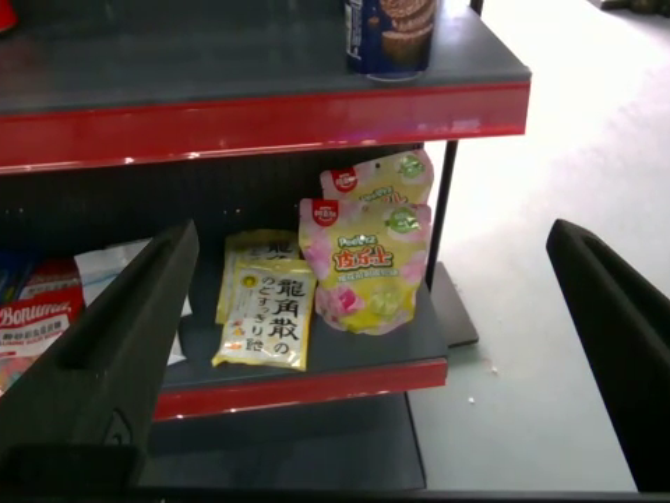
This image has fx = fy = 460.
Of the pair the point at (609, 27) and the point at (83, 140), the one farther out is the point at (609, 27).
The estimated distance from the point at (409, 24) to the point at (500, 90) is 0.09 metres.
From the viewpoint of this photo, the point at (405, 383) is 0.68 metres away.
